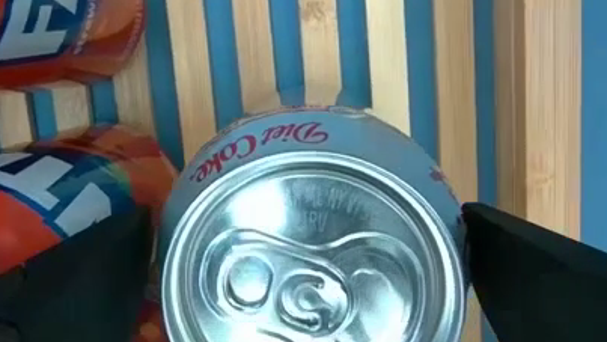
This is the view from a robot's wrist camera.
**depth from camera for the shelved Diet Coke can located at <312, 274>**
around 3.7 in

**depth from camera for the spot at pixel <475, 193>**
around 8.1 in

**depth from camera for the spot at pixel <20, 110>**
around 7.7 in

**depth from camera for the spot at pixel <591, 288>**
around 2.9 in

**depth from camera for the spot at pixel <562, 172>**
around 7.3 in

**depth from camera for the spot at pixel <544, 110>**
around 7.2 in

